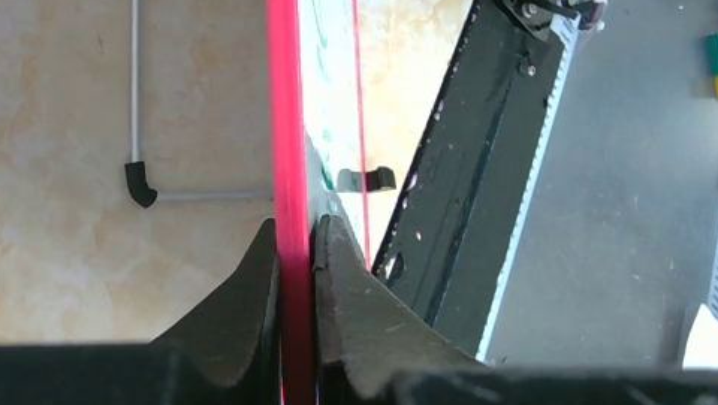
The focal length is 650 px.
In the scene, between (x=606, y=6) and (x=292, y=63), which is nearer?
(x=292, y=63)

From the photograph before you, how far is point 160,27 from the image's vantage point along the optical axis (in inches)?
13.86

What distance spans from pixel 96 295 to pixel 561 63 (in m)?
0.47

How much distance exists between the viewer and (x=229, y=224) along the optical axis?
0.38 meters

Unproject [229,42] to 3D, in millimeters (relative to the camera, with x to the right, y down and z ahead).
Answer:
(-79, -97, 381)

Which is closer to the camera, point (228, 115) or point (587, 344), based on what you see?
point (228, 115)

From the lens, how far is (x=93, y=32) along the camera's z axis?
326mm

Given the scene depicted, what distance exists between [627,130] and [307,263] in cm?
63.7

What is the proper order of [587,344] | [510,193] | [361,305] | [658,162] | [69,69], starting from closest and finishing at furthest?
[361,305]
[69,69]
[510,193]
[587,344]
[658,162]

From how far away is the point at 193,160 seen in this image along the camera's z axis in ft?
1.20

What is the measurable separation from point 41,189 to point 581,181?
1.578 ft

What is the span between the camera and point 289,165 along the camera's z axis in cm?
12.1

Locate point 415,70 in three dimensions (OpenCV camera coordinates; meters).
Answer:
(0.041, -0.100, 0.489)

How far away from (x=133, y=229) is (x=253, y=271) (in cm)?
25.2

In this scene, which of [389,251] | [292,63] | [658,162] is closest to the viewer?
[292,63]

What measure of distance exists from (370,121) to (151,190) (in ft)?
0.56

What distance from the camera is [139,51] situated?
0.34 m

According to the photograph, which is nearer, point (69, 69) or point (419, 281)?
point (69, 69)

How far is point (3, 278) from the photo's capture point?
29.6cm

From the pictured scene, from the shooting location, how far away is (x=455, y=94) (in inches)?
20.24

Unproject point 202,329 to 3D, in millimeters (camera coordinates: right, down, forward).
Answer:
(-22, 17, 89)

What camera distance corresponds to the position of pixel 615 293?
0.65 m

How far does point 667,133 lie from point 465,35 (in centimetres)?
33.5
